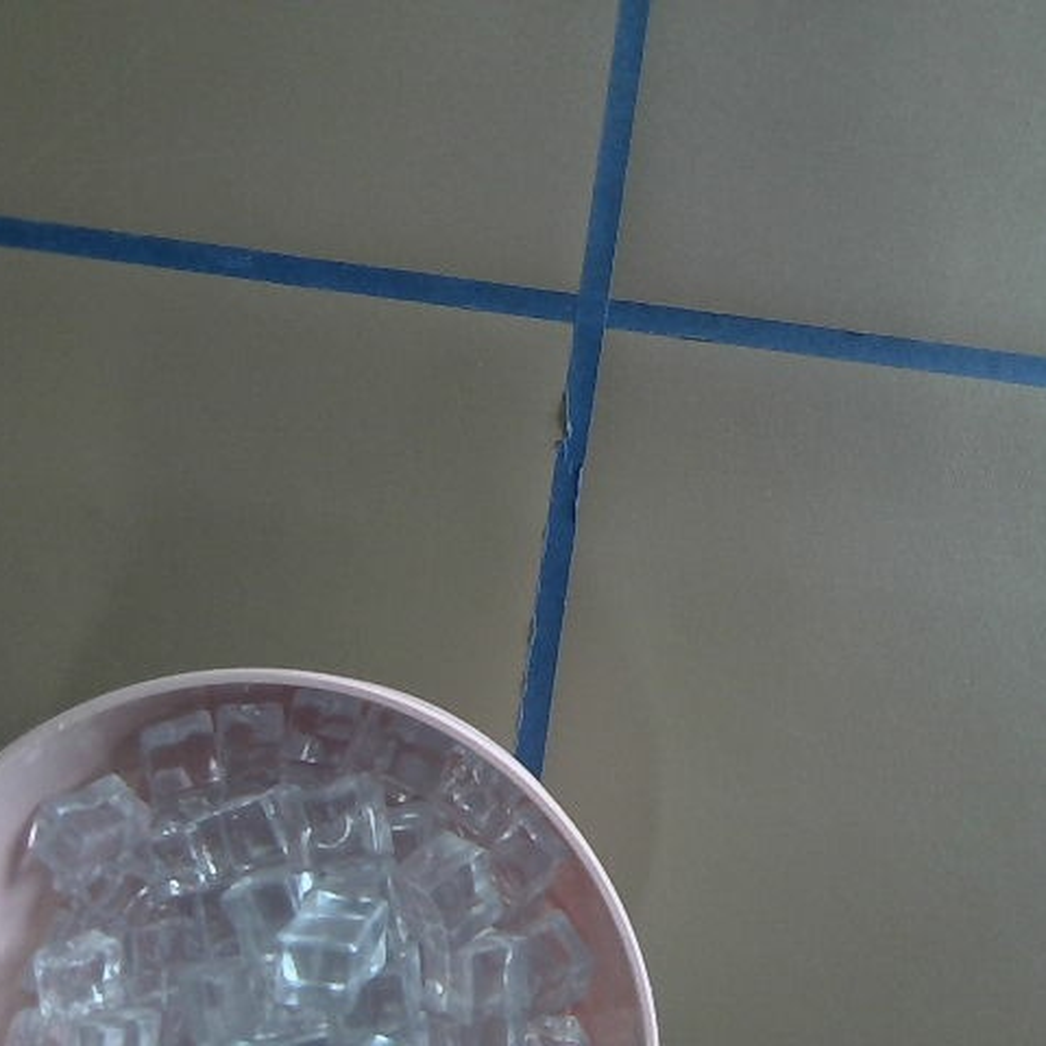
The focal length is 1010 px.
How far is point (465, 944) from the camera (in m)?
0.289
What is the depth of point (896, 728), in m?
0.346
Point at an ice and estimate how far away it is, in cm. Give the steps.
Location: (79, 968)
Edge pixels: (35, 982), (120, 964)
Span in the image = √((120 − 35)² + (982 − 964)²) = 87 px
Real span ≈ 2.4 cm
Distance = focal length × real span / span in the image = 1010 × 2.4 / 87 = 27.9 cm
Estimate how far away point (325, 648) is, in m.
0.345
